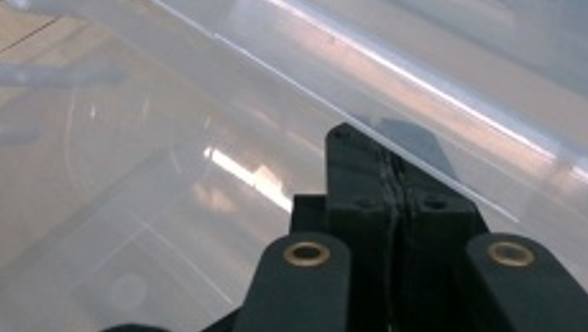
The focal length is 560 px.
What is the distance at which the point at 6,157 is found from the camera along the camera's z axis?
40.8 centimetres

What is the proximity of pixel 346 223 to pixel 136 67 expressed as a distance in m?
0.412

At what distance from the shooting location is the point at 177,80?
17.67 inches

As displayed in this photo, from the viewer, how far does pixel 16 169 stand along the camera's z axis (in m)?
0.400

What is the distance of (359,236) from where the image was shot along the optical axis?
8.3 centimetres

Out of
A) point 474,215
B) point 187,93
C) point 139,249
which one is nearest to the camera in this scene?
point 474,215

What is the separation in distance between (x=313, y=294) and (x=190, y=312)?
0.924 ft

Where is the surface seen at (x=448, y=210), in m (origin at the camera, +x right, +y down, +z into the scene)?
(0.023, 0.006, 0.081)

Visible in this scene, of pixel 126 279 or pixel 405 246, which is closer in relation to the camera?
pixel 405 246

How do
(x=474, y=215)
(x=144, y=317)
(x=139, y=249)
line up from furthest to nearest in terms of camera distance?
1. (x=139, y=249)
2. (x=144, y=317)
3. (x=474, y=215)

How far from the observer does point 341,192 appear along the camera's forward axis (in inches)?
3.43

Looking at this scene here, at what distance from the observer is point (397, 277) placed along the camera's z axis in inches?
3.33

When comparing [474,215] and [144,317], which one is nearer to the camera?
[474,215]

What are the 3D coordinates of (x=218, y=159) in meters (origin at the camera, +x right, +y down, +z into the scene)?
(-0.053, -0.005, 0.399)

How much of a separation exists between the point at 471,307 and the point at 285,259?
2.5 cm

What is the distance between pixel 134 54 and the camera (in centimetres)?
46.9

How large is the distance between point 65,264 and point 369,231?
31.5cm

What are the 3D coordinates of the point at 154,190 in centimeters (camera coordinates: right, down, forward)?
(-9.4, 1.6, 38.5)

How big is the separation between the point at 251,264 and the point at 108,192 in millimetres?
114

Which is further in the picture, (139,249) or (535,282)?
(139,249)

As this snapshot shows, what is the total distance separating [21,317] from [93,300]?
0.040 meters

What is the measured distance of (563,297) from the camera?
0.064m

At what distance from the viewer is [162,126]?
419 millimetres
